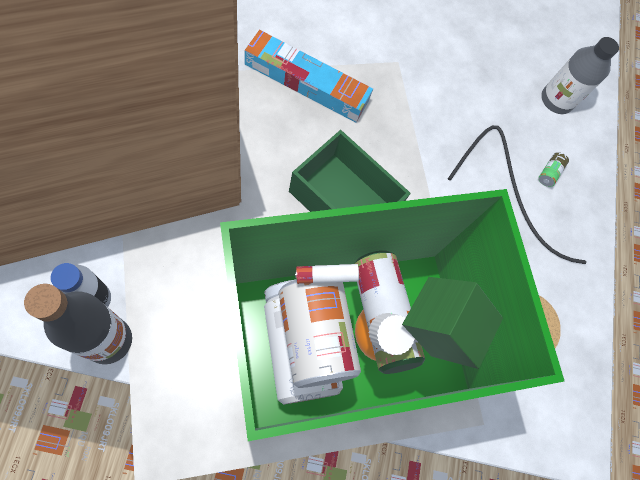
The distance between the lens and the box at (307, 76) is 80.2 cm.
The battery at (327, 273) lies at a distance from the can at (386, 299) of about 8.5 cm.
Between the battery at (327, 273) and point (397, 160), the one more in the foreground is the battery at (327, 273).
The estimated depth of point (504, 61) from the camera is 90.5 cm.
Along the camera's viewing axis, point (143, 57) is 41.9 cm out.
